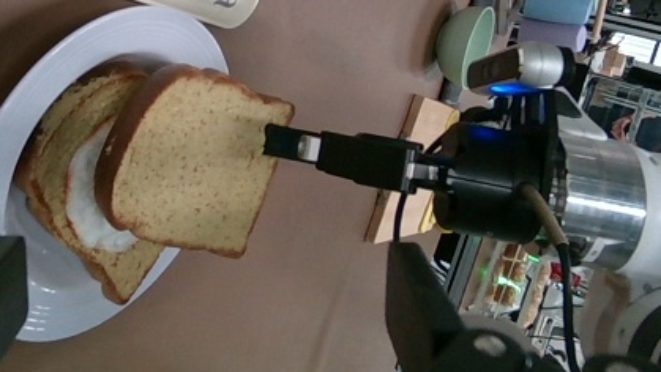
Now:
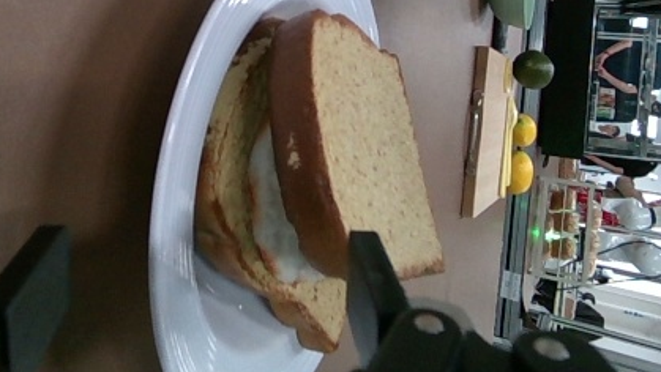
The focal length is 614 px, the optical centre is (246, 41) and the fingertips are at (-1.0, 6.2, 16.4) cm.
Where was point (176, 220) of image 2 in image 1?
out of view
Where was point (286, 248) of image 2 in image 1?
[89, 223]
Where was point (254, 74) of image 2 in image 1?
[86, 101]
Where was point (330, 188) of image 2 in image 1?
[114, 181]
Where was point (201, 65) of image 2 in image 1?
[24, 94]
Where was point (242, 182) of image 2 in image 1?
[62, 171]
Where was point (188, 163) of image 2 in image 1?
[8, 151]
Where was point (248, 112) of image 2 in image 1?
[76, 126]
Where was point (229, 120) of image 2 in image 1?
[57, 129]
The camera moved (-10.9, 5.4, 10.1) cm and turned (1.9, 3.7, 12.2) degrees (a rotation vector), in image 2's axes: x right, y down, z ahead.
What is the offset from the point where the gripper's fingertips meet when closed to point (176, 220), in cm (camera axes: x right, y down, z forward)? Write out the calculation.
Same point in image 1: out of view, so can't triangulate
Estimated depth ≈ 19.9 cm
Right of the camera = (x − centre x) × depth ÷ focal length = (176 − 246) × 19.9 ÷ 614 = -2.3 cm
Down from the camera = (y − centre y) × depth ÷ focal length = (220 − 41) × 19.9 ÷ 614 = 5.8 cm
From the fingertips = (right, down, depth) − fingertips = (-2.3, 5.8, 19.9) − (-1.0, 6.2, 16.4) = (-1.3, -0.4, 3.5) cm
Between the fingers? no
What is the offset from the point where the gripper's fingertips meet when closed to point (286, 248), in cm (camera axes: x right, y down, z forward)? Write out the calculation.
Same point in image 1: (89, 223)
Lens distortion: small
Corrected for the turn = (89, 223) rotated by (-1.9, -3.7, -12.2) degrees = (90, 283)
Shift in x = 90 − 286 = -196 px
Pixels from centre = 90 − 246 = -156 px
Depth = (focal length × move right − pixels from centre × move ahead) ÷ shift = (614 × (-10.9) − (-156) × 10.1) ÷ (-196) = (-6692.6 − (-1575.6)) ÷ (-196) = -5117 ÷ (-196) = 26.1 cm
Right of the camera = (x − centre x) × depth ÷ focal length = (286 − 246) × 26.1 ÷ 614 = 1.7 cm
Down from the camera = (y − centre y) × depth ÷ focal length = (248 − 41) × 26.1 ÷ 614 = 8.8 cm
From the fingertips = (right, down, depth) − fingertips = (1.7, 8.8, 26.1) − (-1.0, 6.2, 16.4) = (2.7, 2.6, 9.7) cm
Between the fingers? no
